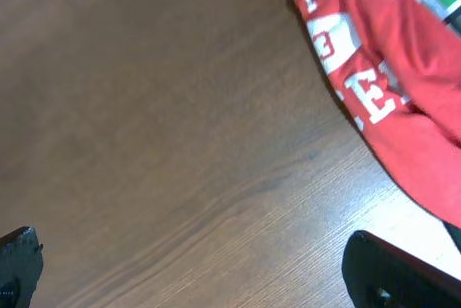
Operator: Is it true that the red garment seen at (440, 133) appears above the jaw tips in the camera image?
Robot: yes
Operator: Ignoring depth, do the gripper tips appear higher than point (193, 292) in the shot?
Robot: yes
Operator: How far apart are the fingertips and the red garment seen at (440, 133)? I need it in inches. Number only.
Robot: 12.6
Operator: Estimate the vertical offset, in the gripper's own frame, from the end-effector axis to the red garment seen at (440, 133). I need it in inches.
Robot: 2.5 down
